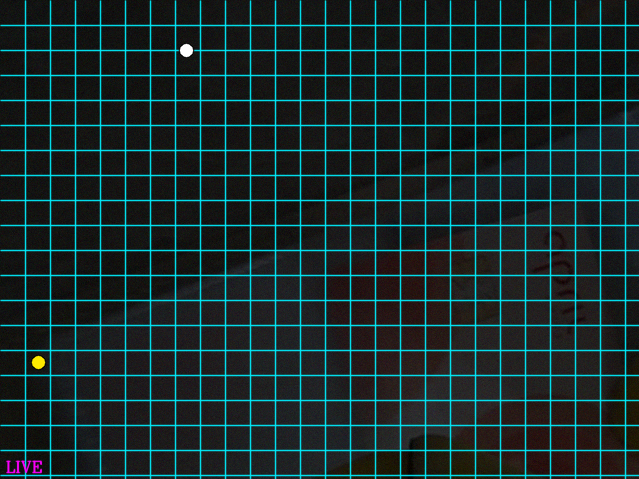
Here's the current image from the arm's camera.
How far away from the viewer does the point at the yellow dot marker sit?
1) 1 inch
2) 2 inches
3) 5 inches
3)
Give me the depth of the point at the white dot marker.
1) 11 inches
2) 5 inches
2)
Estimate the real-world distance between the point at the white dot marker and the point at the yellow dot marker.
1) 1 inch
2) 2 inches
2)
